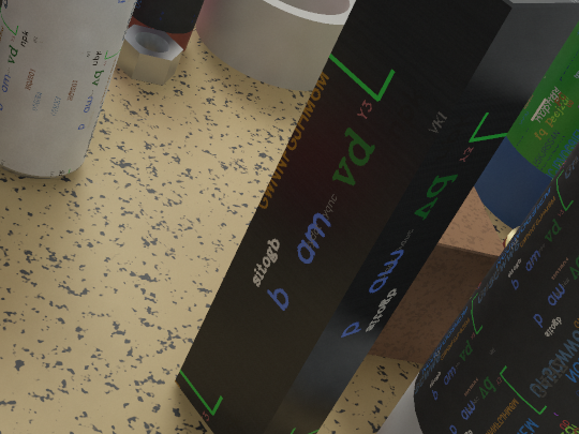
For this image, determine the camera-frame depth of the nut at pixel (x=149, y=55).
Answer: The depth is 53.1 cm.
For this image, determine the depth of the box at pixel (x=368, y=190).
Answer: The depth is 28.8 cm.
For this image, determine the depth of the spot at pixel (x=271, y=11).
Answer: The depth is 57.0 cm.
